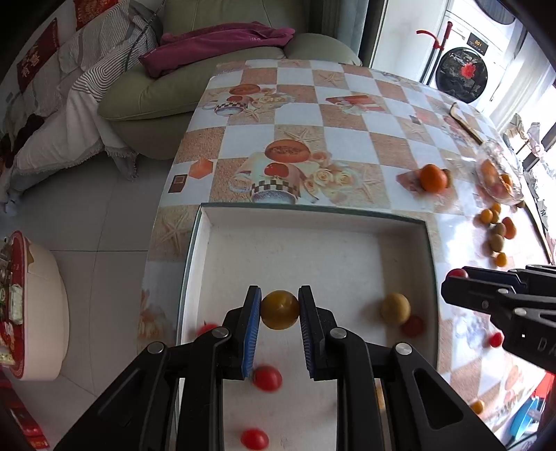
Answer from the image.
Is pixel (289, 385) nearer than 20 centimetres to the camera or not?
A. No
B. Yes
B
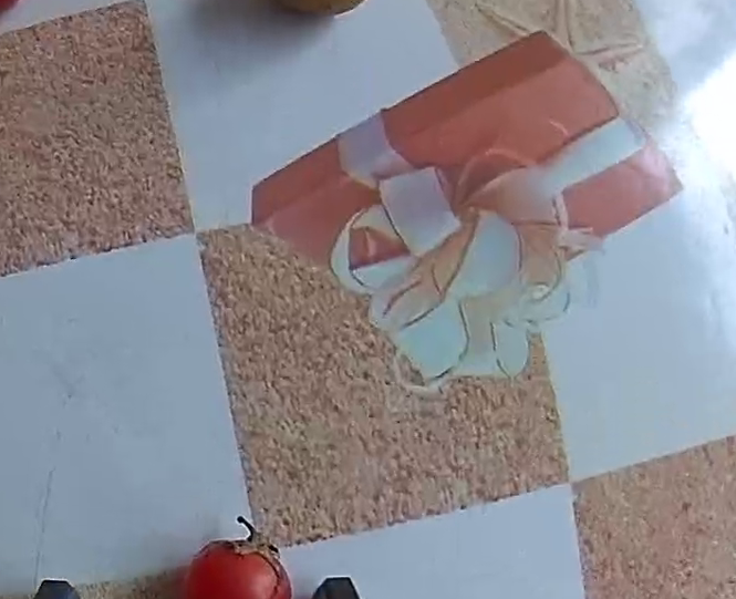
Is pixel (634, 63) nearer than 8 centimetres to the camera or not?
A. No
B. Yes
A
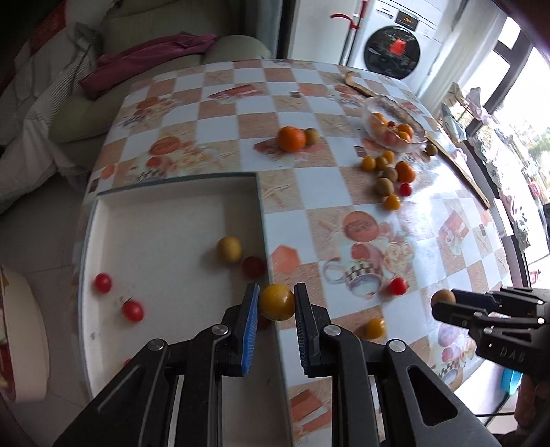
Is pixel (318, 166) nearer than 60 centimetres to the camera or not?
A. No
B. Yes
B
